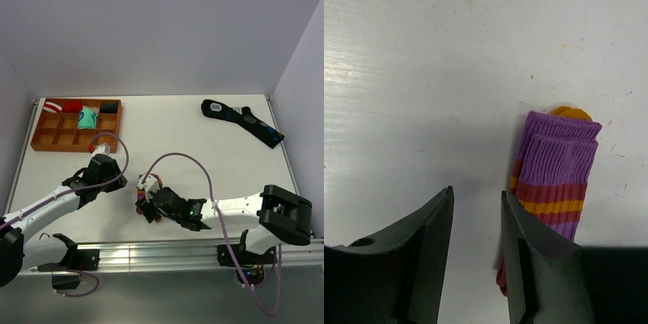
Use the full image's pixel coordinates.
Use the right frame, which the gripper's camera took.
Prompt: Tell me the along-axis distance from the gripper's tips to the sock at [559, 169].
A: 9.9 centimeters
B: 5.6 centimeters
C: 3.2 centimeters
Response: B

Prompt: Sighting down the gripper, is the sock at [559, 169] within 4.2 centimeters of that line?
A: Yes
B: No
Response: B

